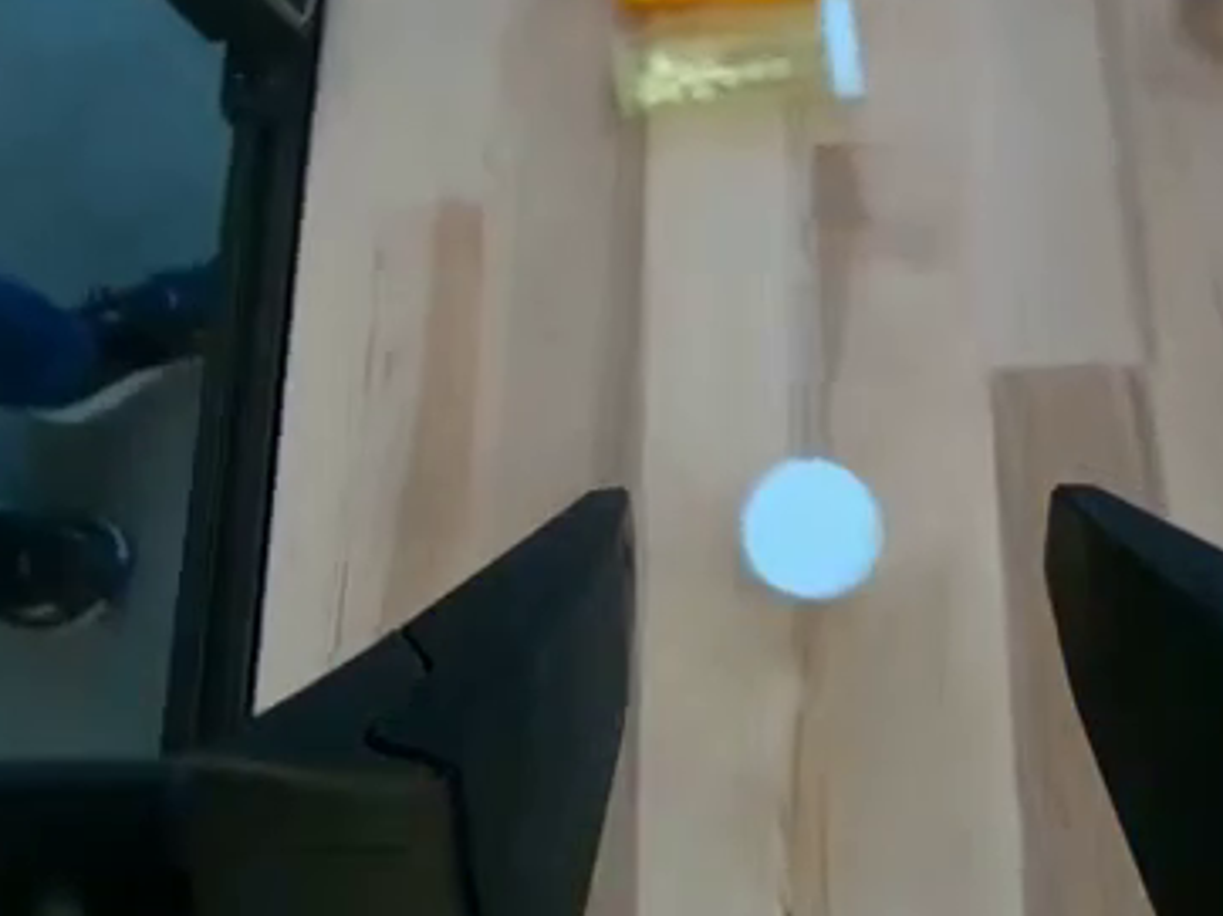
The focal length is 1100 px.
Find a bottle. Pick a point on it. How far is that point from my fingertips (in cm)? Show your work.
Where the fingertips would meet: pixel (860, 530), depth ≈ 10.9 cm
Bottle: pixel (812, 528), depth ≈ 21.0 cm
Ahead = object depth - fingertip depth = 21.0 - 10.9 = 10.1 cm
Right of the fingertips ≈ 0.1 cm
Down from the fingertips ≈ 1.7 cm
Total distance = sqrt(ahead^2 + right^2 + down^2) = sqrt(10.1^2 + 0.1^2 + 1.7^2) = 10.2 cm
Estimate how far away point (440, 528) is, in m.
0.275
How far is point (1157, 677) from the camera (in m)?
0.084
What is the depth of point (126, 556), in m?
1.161
